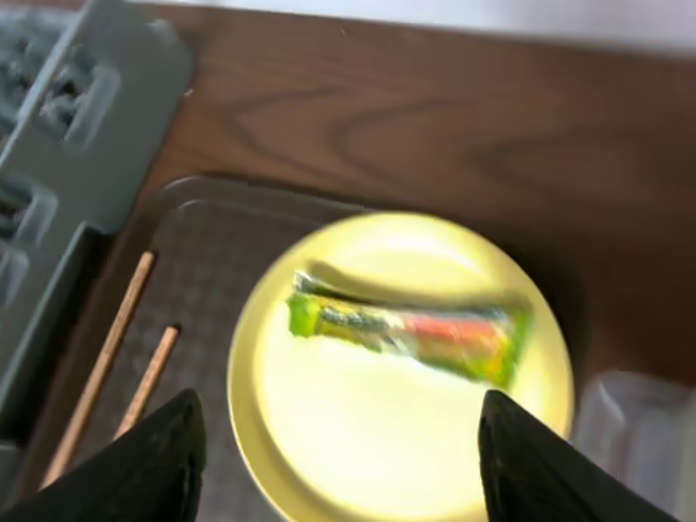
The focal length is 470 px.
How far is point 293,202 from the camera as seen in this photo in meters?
0.321

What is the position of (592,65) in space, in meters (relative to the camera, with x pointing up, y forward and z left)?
(0.133, 0.321, -0.166)

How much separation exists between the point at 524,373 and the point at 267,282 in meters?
0.155

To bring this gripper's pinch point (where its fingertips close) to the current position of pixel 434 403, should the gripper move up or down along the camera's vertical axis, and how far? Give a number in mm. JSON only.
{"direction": "down", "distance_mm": 45}

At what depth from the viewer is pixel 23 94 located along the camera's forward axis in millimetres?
361

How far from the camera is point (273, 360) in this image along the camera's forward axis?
285 mm

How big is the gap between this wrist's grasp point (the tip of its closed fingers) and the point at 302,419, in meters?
0.189

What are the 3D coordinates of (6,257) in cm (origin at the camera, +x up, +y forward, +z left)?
(0.2, 27.5, 20.5)

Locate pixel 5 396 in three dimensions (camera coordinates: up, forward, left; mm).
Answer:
(-84, 283, 212)

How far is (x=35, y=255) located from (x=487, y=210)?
0.284m

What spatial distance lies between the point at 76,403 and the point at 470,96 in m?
0.336

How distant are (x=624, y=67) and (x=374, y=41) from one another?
17.4 centimetres

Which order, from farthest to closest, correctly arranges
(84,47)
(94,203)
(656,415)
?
(94,203)
(84,47)
(656,415)

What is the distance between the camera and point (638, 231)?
281mm

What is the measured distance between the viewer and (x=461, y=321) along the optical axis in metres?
0.273

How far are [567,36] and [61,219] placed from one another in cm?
36.2

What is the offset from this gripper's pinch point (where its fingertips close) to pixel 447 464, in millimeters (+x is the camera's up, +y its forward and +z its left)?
(-75, 157, -55)

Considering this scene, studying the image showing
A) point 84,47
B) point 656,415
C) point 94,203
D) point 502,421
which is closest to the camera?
point 502,421

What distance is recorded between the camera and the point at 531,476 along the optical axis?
78 millimetres

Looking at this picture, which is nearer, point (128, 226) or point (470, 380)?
point (470, 380)

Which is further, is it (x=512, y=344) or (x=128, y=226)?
(x=128, y=226)

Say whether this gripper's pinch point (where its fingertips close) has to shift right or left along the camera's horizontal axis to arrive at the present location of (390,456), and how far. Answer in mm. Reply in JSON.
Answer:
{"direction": "right", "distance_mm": 26}

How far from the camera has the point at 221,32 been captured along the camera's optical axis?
390 millimetres

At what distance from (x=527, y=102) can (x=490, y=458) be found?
0.289 meters

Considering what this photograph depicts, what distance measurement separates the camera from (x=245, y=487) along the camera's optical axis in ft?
0.881

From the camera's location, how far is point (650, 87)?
308 millimetres

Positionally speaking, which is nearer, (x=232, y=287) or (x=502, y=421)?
(x=502, y=421)
